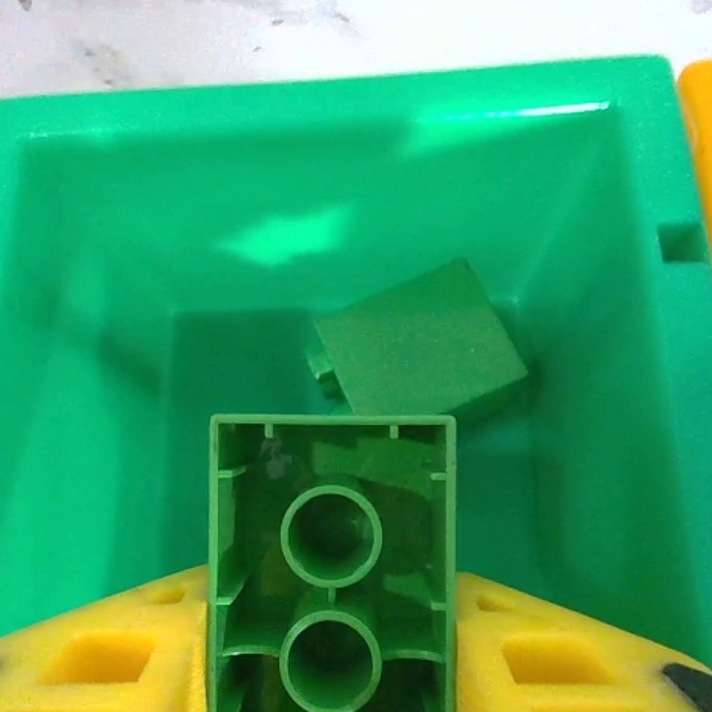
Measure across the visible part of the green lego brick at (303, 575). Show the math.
True size ≈ 3.0 cm
Edges: (210, 575), (453, 575)
Size in the image = 453 - 210 = 243 px
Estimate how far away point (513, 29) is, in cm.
19.6
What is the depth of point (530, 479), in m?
0.153
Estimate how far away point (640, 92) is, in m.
0.096
